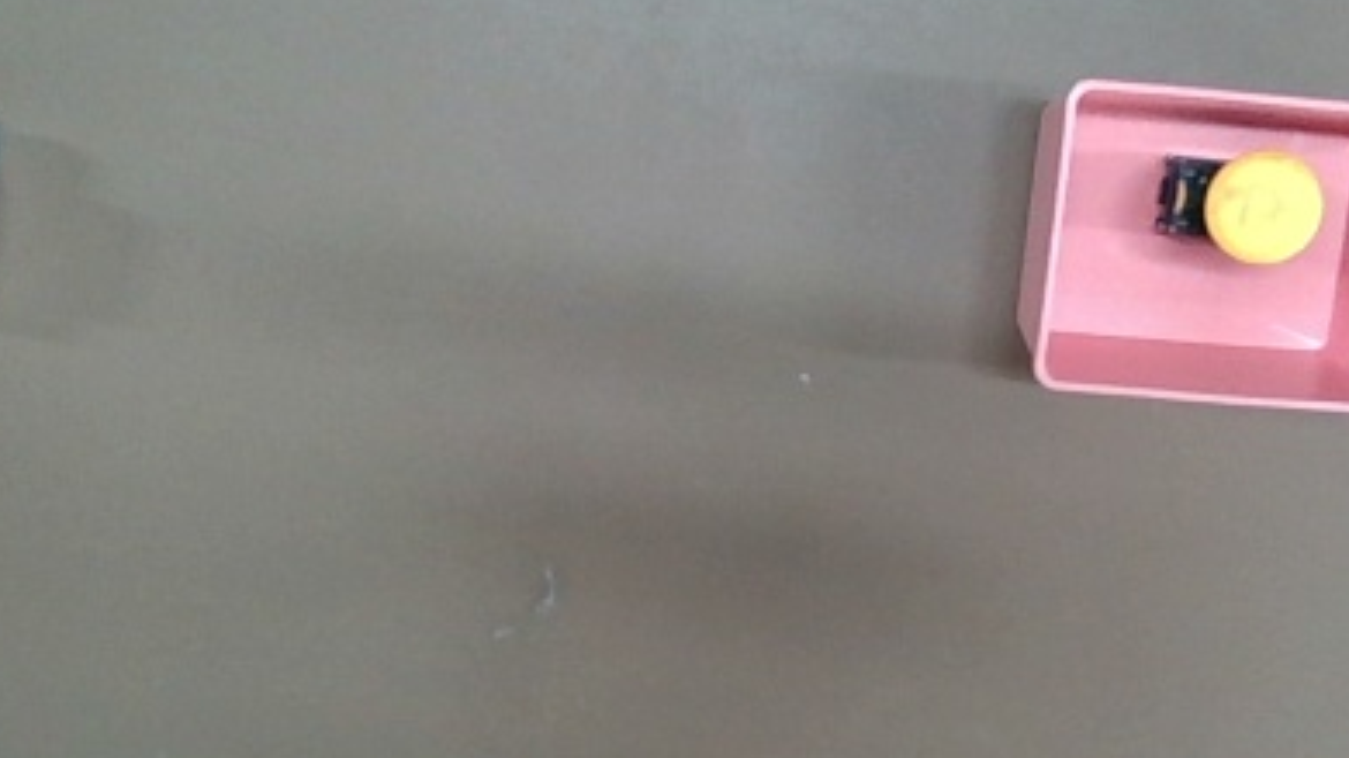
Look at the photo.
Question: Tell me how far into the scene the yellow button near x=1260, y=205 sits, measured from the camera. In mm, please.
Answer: Its depth is about 453 millimetres.

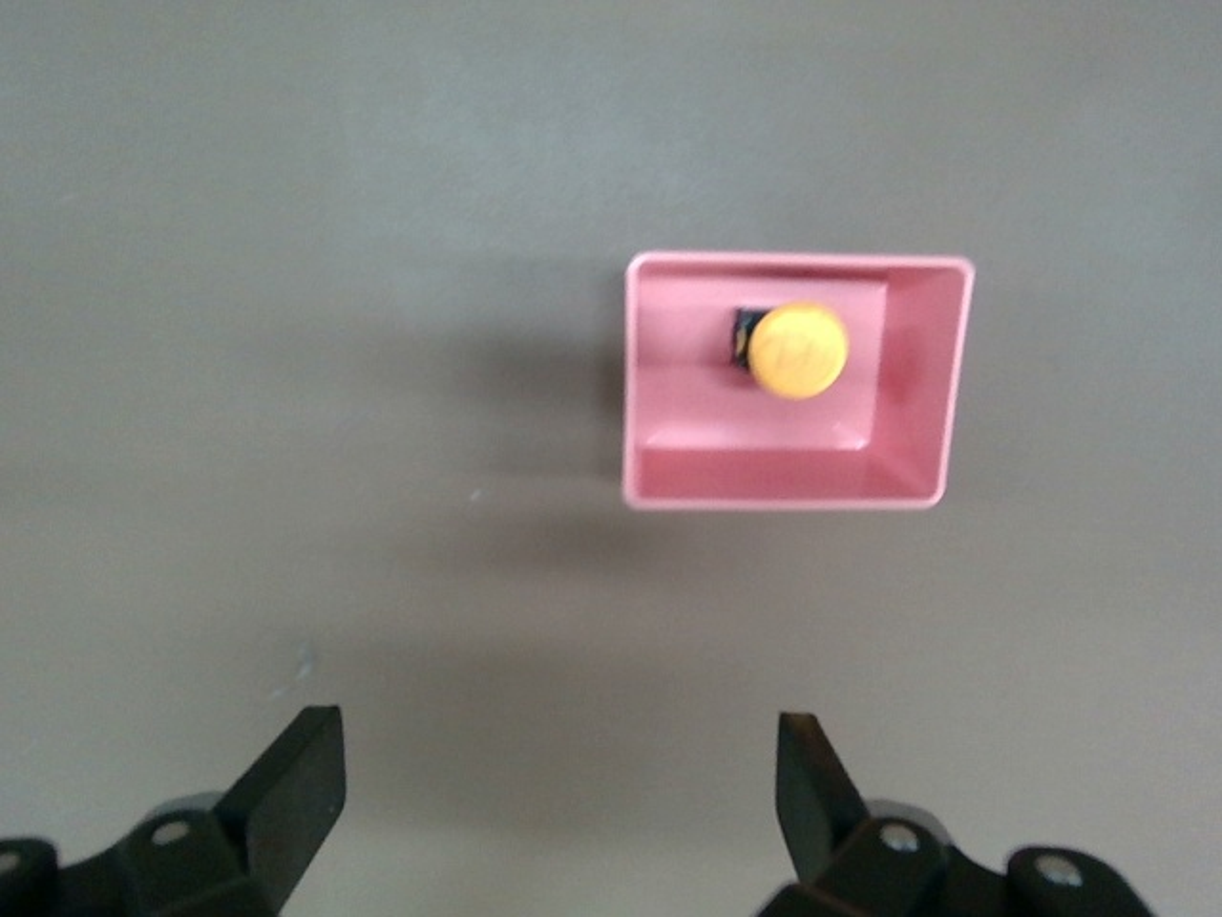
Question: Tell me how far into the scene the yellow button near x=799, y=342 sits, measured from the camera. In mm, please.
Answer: Its depth is about 299 millimetres.

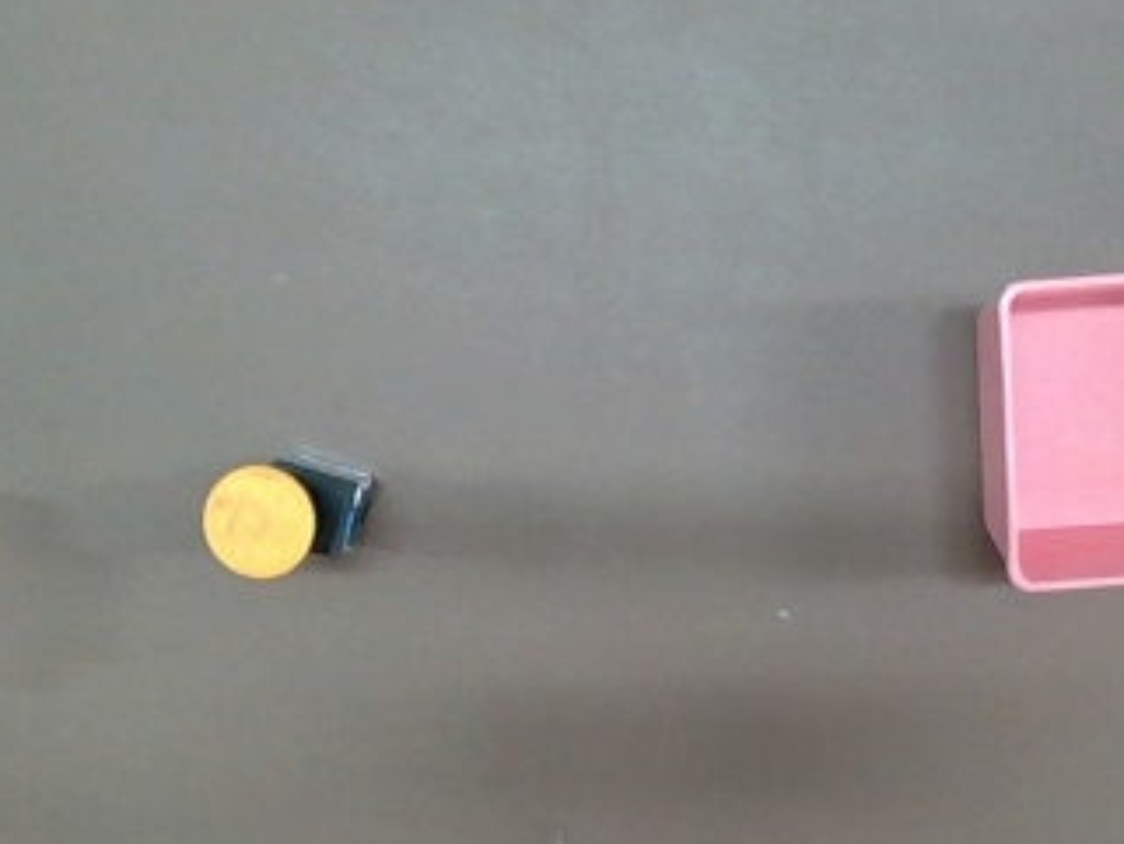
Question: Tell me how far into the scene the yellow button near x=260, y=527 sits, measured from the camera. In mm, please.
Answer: Its depth is about 458 millimetres.

